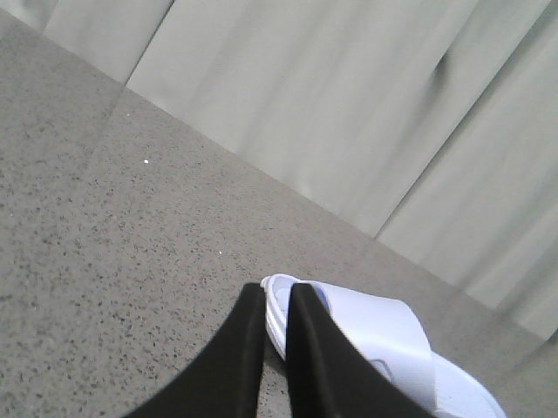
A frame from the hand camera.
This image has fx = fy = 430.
> Am I right that the surface at (x=487, y=138) is closer to the camera than the surface at (x=158, y=246), or not?
no
> Distance of the surface at (x=198, y=235) relative to the surface at (x=466, y=87)?
448 mm
> Which one is farther, camera-wise: the surface at (x=452, y=351) or the surface at (x=198, y=235)?
the surface at (x=452, y=351)
> Which is further into the scene, the surface at (x=327, y=314) or the surface at (x=466, y=87)?
the surface at (x=466, y=87)
> Tell me how far into the scene the surface at (x=308, y=379) sits, measured from the camera.
78 mm
> What distance separates the surface at (x=487, y=138) from the surface at (x=327, y=314)?
629 mm
> What's the distance between the surface at (x=452, y=351) and the surface at (x=308, y=379)?
482 mm
